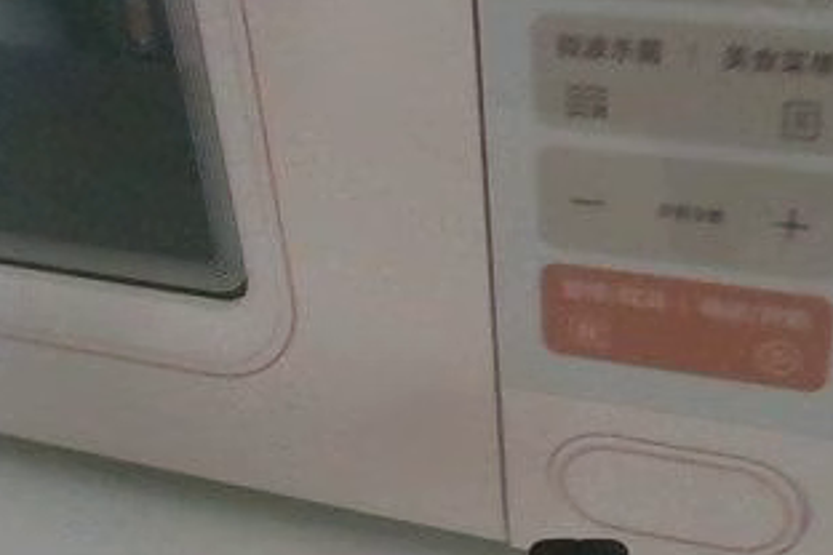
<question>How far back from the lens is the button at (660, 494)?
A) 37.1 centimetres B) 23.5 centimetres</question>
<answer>B)</answer>
